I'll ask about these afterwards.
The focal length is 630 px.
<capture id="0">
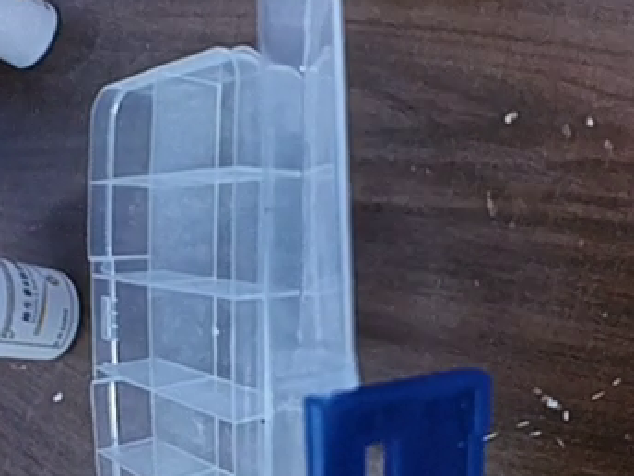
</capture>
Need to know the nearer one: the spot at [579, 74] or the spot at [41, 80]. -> Between the spot at [579, 74] and the spot at [41, 80], the lens is nearest to the spot at [579, 74].
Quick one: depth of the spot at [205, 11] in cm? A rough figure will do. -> Relative to the camera, the spot at [205, 11] sits at a depth of 22 centimetres.
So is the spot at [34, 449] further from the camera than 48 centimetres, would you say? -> No
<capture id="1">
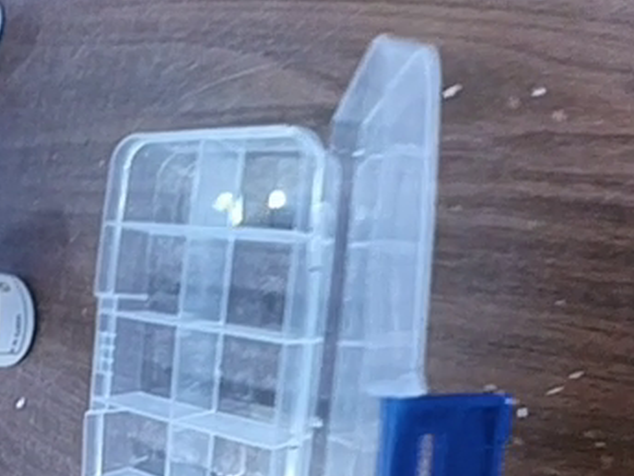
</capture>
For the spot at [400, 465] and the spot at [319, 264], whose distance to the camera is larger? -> Measured from the camera, the farther of the spot at [400, 465] and the spot at [319, 264] is the spot at [319, 264].
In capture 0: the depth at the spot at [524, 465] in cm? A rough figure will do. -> The camera is separated from the spot at [524, 465] by 14 centimetres.
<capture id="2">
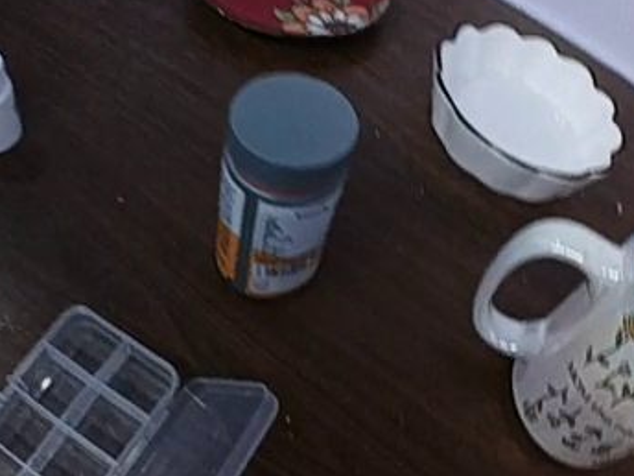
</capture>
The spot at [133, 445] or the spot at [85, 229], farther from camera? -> Comparing how far the spot at [133, 445] and the spot at [85, 229] are from the camera, the farther is the spot at [85, 229].
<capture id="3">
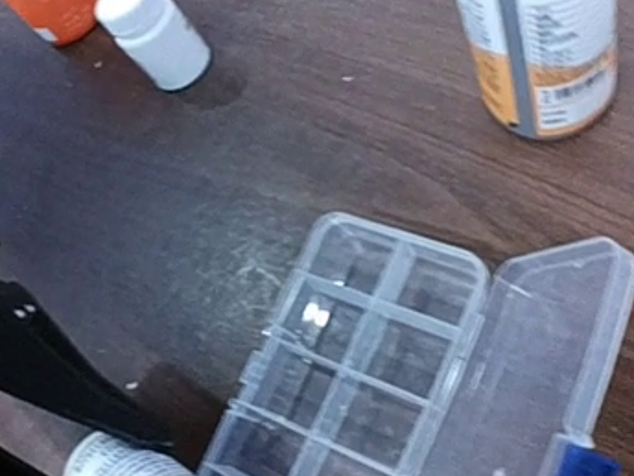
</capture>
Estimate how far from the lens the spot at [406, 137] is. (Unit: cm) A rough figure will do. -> From the lens, the spot at [406, 137] is about 25 centimetres away.
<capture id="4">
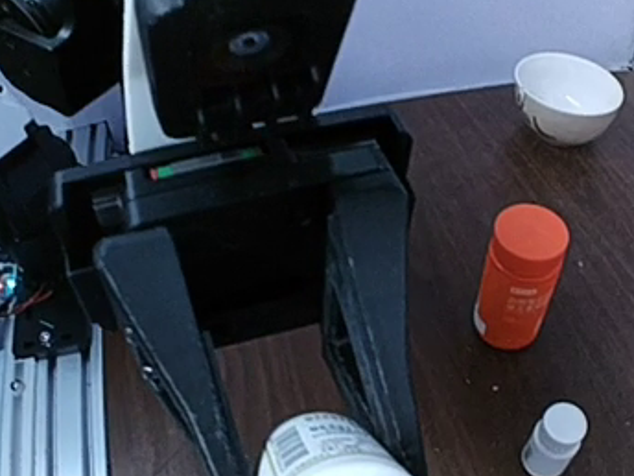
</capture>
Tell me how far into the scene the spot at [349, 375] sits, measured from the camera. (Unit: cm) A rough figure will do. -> The spot at [349, 375] lies at roughly 17 centimetres from the camera.
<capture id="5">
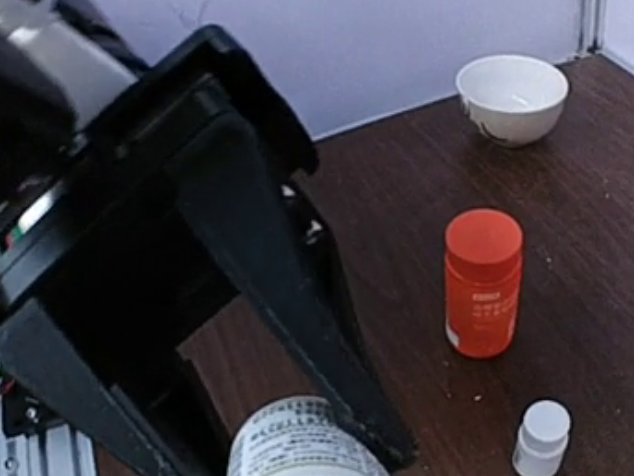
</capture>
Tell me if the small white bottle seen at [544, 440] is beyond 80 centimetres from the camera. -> No
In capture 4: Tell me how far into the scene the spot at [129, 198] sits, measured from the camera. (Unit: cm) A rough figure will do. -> In camera coordinates, the spot at [129, 198] has a depth of 15 centimetres.
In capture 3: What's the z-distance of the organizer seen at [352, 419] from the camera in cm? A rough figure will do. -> Relative to the camera, the organizer seen at [352, 419] sits at a depth of 21 centimetres.
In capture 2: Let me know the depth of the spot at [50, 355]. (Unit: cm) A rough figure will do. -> The spot at [50, 355] sits 27 centimetres from the camera.
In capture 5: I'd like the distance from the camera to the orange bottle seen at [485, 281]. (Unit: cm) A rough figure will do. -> The orange bottle seen at [485, 281] lies at roughly 40 centimetres from the camera.
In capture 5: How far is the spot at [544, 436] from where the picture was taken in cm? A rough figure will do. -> The depth at the spot at [544, 436] is 34 centimetres.
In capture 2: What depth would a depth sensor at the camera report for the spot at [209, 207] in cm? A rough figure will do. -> As far as I can tell, the spot at [209, 207] is 34 centimetres from the camera.
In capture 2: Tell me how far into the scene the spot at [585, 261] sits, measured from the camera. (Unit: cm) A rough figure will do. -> The photo places the spot at [585, 261] at a depth of 24 centimetres.
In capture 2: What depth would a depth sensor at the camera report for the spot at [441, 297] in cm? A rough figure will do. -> The spot at [441, 297] is at a depth of 34 centimetres.
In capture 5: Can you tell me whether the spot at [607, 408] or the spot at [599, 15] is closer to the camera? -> The nearer to the camera, of the spot at [607, 408] and the spot at [599, 15], is the spot at [607, 408].
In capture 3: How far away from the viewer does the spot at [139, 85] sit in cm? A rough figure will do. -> Seen from the camera, the spot at [139, 85] lies at a depth of 32 centimetres.
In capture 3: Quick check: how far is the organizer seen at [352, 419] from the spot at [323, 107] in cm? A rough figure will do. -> The actual distance between the organizer seen at [352, 419] and the spot at [323, 107] is close to 13 centimetres.
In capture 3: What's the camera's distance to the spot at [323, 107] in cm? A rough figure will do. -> The spot at [323, 107] sits 27 centimetres from the camera.
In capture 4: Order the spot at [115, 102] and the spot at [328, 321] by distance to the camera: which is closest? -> Comparing how far the spot at [115, 102] and the spot at [328, 321] are from the camera, the nearer is the spot at [328, 321].
